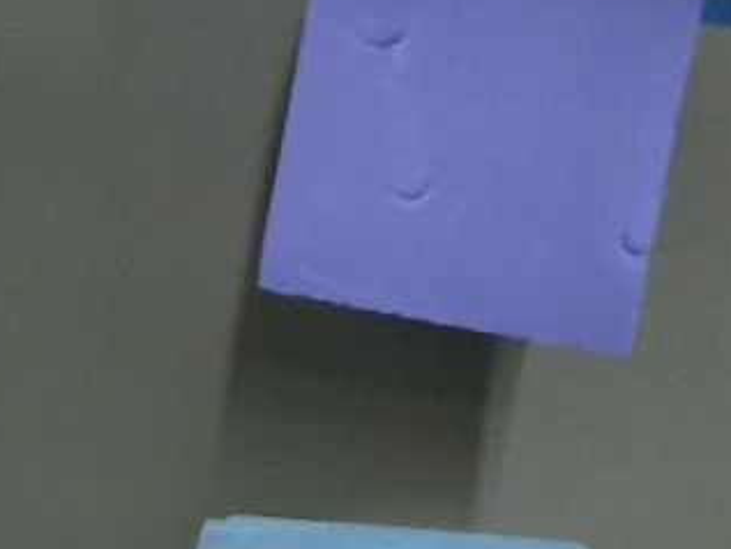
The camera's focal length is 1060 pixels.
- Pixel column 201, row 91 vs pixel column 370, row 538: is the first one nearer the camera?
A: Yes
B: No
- B
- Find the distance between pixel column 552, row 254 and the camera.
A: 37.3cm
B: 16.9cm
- B
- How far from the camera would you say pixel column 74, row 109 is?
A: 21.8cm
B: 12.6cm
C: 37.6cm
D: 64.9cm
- A
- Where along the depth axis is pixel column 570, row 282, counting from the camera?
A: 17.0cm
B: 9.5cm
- A
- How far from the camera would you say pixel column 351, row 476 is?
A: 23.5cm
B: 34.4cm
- A
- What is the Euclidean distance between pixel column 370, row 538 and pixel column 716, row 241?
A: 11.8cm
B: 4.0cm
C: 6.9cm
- A
